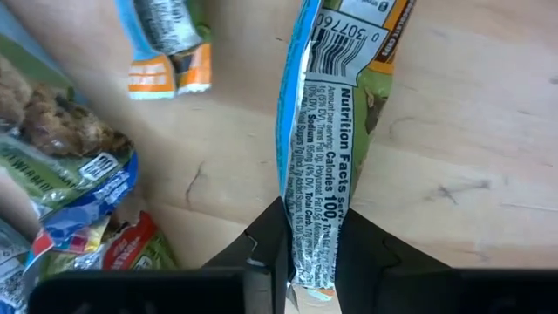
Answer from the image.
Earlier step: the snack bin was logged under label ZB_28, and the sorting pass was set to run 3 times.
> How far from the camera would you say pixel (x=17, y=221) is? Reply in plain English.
Along the camera's viewing axis, pixel (x=17, y=221) is 0.120 meters out.
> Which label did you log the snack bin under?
ZB_28
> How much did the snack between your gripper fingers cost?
I can't tell its price from this photo.
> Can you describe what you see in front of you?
A long, narrow snack wrapper with a nutrition label lies between my dark gripper fingers, over a light wood-like surface with a few scuff marks. More colorful snack packages are on the left, including a blue and orange one near the top and a cluster of green, blue and red ones along the side.
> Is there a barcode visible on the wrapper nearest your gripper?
Yes, there is.
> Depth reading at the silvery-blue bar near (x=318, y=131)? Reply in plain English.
The range from the camera to the silvery-blue bar near (x=318, y=131) is 0.074 meters.
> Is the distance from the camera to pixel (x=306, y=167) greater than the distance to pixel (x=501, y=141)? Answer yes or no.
no
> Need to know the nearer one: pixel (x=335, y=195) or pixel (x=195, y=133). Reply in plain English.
Of pixel (x=335, y=195) and pixel (x=195, y=133), the one in front from the camera's view is pixel (x=335, y=195).
